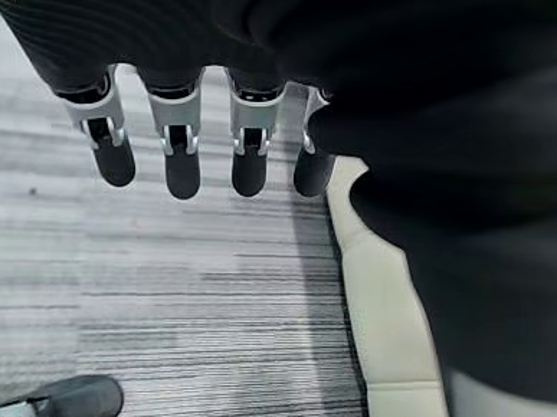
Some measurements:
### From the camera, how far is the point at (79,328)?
About 54.2 cm

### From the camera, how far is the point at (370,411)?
About 61.9 cm

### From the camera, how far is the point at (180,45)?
About 9.8 cm

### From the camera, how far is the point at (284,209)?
About 73.4 cm

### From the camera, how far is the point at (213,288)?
About 62.9 cm

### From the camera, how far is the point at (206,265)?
About 64.0 cm

